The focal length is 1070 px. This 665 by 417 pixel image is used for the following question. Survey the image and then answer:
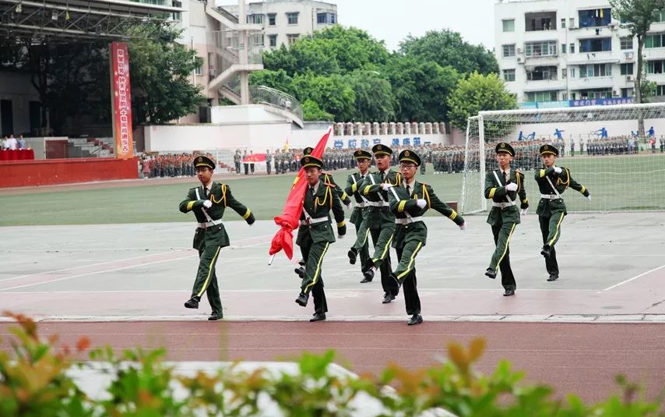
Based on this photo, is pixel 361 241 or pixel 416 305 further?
pixel 361 241

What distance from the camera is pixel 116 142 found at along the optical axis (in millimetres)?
54938

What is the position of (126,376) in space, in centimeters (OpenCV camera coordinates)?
(-66, 54, 344)

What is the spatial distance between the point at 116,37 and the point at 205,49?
2123 centimetres

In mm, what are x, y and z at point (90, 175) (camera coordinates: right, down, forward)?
(-12047, -1630, 53565)

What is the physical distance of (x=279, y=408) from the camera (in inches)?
129

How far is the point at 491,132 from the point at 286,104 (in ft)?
117

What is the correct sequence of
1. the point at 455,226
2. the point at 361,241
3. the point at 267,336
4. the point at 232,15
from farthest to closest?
the point at 232,15
the point at 455,226
the point at 361,241
the point at 267,336

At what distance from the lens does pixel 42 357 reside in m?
3.47

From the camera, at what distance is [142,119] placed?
6407 cm

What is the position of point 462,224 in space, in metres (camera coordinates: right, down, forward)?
(1.43, 0.17, 11.86)

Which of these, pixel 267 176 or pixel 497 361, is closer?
pixel 497 361

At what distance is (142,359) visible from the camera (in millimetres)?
3565

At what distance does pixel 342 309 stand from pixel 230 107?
5794 centimetres

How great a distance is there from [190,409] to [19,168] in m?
47.6

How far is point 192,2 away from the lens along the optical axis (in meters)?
72.2

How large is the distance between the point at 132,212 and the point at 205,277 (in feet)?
65.8

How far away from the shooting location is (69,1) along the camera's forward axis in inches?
1825

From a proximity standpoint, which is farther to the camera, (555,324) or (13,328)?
(555,324)

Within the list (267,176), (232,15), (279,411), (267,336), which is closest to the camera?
(279,411)

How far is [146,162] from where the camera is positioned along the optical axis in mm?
58745

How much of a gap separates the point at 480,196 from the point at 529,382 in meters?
22.9

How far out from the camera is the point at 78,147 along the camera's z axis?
56.7 meters
